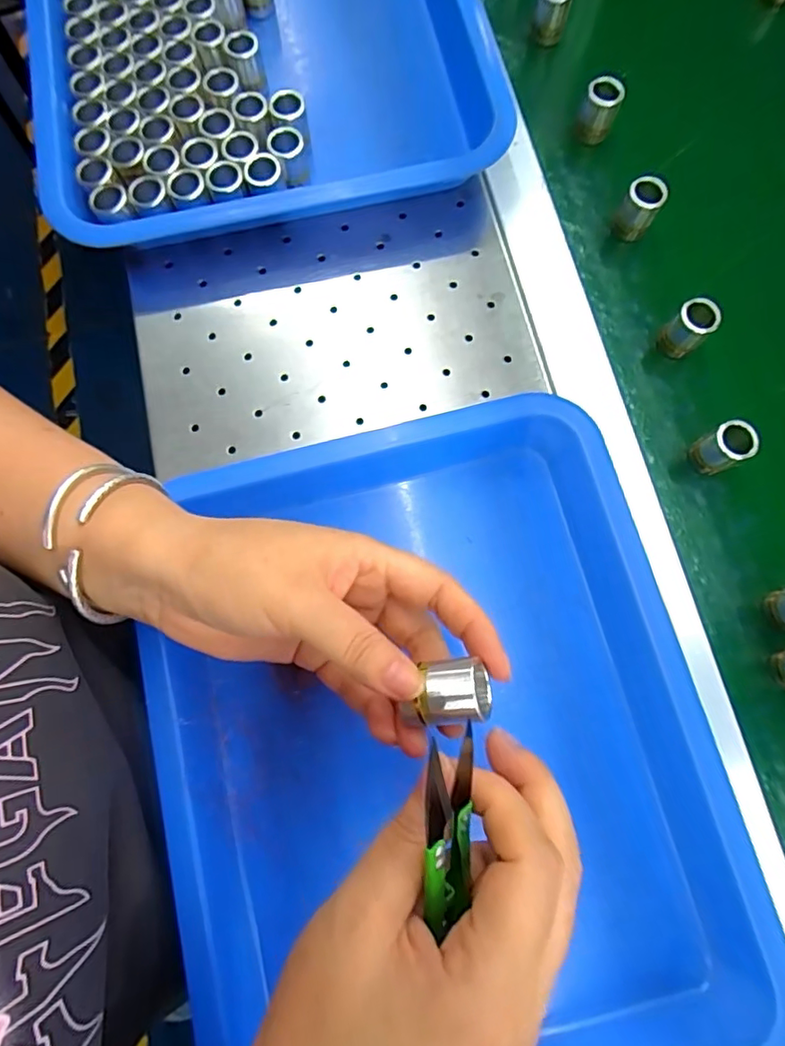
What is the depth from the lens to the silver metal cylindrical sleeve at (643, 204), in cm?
35.0
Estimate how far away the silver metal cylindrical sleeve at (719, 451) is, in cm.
30.9
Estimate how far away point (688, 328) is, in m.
0.317
